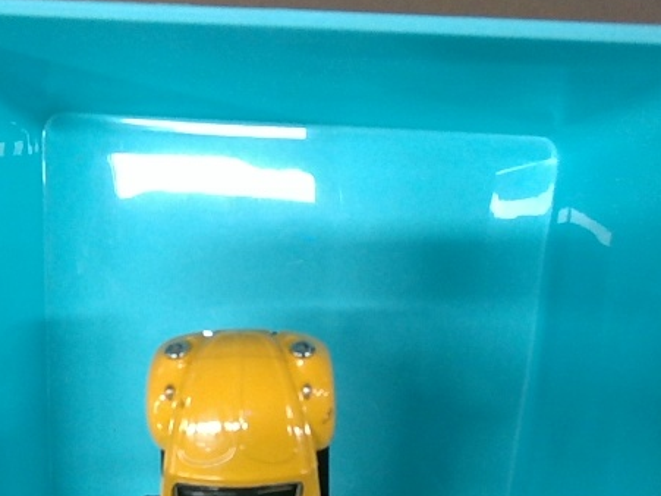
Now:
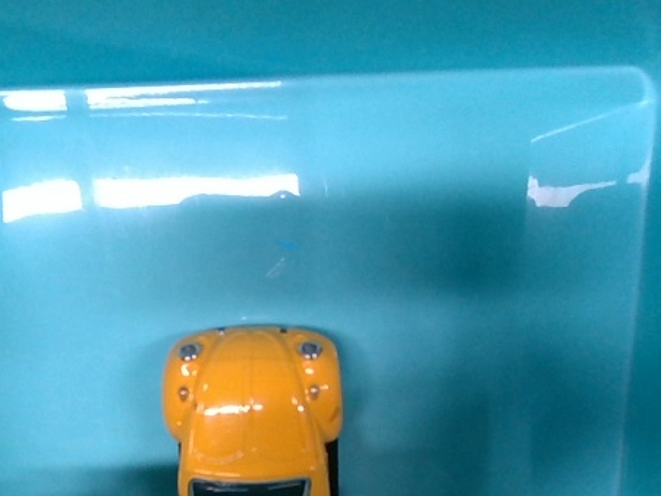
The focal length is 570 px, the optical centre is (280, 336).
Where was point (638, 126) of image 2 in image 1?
[547, 176]
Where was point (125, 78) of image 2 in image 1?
[220, 118]
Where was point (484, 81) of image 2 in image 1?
[449, 138]
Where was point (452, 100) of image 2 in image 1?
[428, 149]
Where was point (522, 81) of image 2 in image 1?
[474, 140]
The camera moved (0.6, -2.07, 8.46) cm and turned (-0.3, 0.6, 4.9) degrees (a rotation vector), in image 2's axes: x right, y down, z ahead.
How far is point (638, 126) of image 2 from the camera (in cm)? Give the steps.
Match in image 1: (547, 176)
Lens distortion: small
With the camera's turn undone = (547, 176) rotated by (0.3, -0.6, -4.9) degrees = (525, 152)
Disparity in x = 525 - 638 = -113 px
Pixels from centre = 525 - 280 = 245 px
Depth = (focal length × move right - pixels from centre × move ahead) / disparity = (570 × 0.6 - 245 × 8.46) / (-113) = (342 - 2072.7) / (-113) = -1730.7 / (-113) = 15.3 cm
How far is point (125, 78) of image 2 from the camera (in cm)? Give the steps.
Match in image 1: (220, 118)
Lens distortion: small
With the camera's turn undone = (220, 118) rotated by (0.3, -0.6, -4.9) degrees = (195, 120)
Disparity in x = 195 - 125 = 70 px
Pixels from centre = 195 - 280 = -85 px
Depth = (focal length × move right - pixels from centre × move ahead) / disparity = (570 × 0.6 - (-85) × 8.46) / 70 = (342 - (-719.1)) / 70 = 1061.1 / 70 = 15.2 cm
